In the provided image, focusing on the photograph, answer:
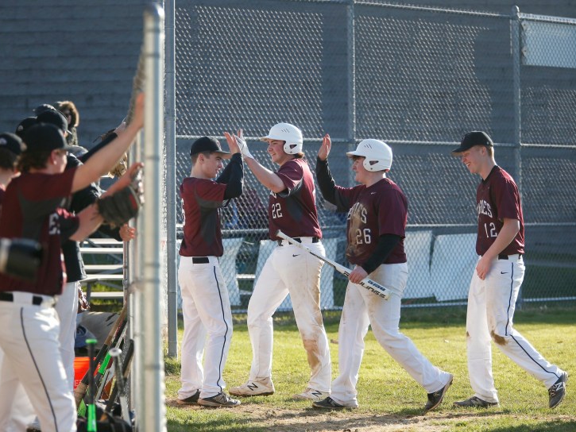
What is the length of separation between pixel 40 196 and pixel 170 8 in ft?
31.8

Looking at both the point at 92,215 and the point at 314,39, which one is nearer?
the point at 92,215

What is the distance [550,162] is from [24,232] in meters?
28.4

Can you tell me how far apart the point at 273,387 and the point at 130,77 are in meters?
19.3

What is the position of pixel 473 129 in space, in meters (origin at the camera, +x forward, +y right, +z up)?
(35.82, 3.77, 1.76)

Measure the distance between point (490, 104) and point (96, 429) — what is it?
86.8 feet

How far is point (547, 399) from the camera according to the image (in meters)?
14.7

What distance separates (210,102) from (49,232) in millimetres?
22972

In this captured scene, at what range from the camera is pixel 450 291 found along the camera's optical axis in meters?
25.9

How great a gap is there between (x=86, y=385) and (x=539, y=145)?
14901 mm

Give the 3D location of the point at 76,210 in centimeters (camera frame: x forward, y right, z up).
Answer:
(1193, -143, 4)

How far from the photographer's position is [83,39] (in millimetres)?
34025

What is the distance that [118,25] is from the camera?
3415 centimetres

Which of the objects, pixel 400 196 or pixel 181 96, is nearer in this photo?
pixel 400 196

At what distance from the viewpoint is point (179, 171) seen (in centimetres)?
2904

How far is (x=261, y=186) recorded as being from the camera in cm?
3053

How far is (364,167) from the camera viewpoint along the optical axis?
1434 cm

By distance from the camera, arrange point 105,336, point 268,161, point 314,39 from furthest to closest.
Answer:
point 314,39 → point 268,161 → point 105,336

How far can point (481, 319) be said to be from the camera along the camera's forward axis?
14.5 meters

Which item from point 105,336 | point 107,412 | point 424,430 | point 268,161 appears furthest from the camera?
point 268,161

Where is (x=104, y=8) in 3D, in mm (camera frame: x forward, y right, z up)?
(34088, -3543, 4010)

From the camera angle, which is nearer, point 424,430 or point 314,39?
point 424,430

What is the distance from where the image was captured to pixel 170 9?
17.9m
